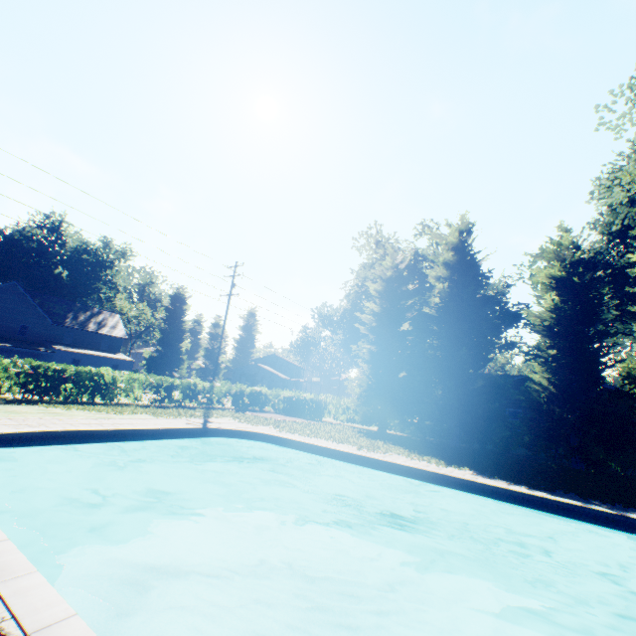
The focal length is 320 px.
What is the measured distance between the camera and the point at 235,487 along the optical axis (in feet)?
44.0

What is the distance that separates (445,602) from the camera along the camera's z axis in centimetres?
761

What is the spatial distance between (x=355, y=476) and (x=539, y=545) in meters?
5.41

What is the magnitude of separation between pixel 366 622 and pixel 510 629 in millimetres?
3125

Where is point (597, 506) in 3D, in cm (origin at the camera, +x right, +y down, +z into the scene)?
(733, 494, 834)

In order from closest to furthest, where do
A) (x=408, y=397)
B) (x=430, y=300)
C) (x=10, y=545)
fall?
1. (x=10, y=545)
2. (x=408, y=397)
3. (x=430, y=300)

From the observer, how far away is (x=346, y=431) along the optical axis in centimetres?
1838

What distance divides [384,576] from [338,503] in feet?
10.1

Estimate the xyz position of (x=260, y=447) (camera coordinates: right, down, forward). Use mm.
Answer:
(-2464, 5591, 13711)

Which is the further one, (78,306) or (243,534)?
(78,306)

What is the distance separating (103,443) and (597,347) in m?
21.9

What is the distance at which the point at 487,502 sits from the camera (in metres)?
9.18

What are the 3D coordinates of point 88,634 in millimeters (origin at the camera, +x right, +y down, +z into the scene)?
(-1667, 2304, 2314)

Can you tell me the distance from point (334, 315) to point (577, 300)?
89.5ft

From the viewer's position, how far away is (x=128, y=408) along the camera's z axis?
627 inches

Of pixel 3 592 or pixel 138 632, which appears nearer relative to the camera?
pixel 3 592

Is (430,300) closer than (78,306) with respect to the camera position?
Yes

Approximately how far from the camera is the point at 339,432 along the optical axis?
56.9 ft

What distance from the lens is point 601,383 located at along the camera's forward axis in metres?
14.5

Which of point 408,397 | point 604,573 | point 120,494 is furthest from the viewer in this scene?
point 408,397

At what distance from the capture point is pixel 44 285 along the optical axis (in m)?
53.4

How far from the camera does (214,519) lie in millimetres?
11641

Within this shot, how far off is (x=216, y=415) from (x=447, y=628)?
14406 mm
